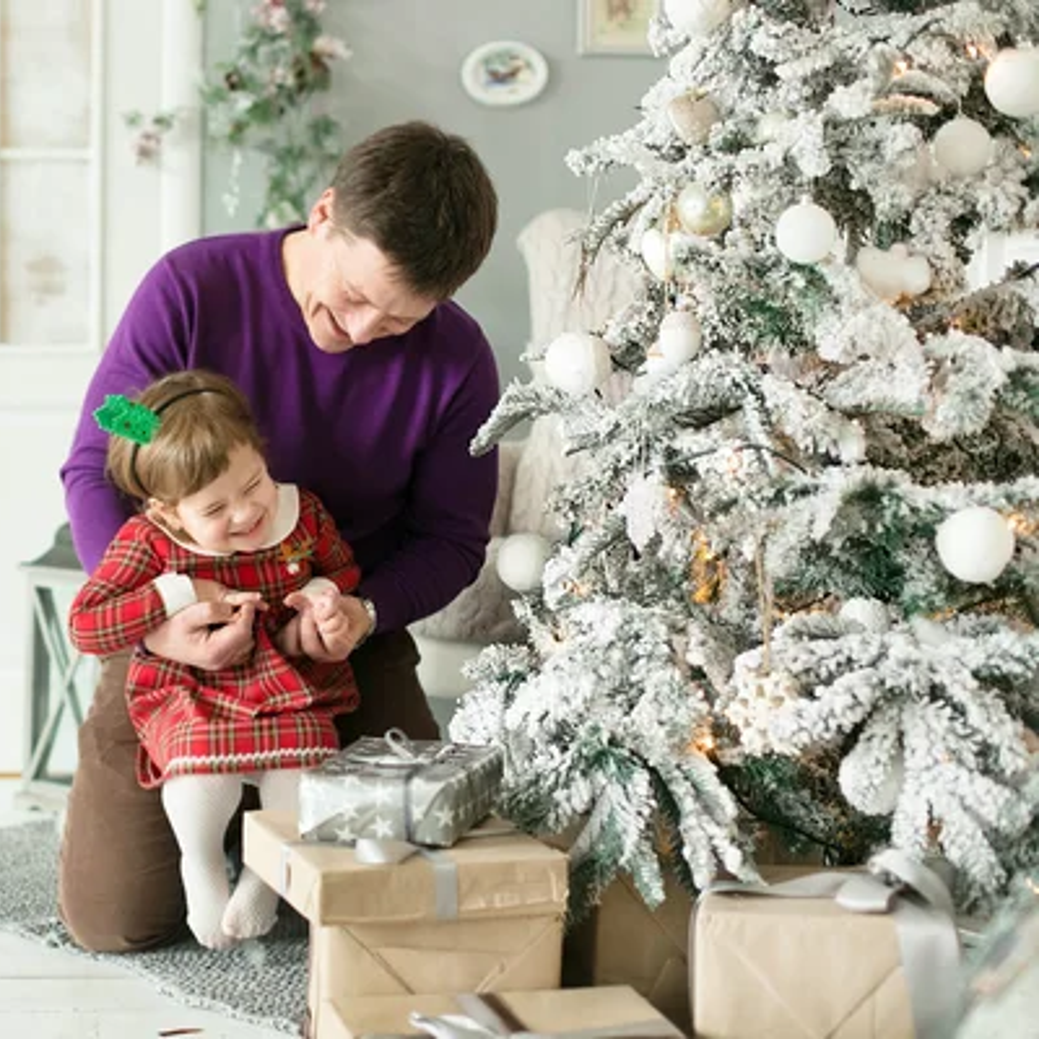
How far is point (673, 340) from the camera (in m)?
4.498
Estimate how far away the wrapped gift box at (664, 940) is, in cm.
444.2
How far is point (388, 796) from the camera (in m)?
4.345
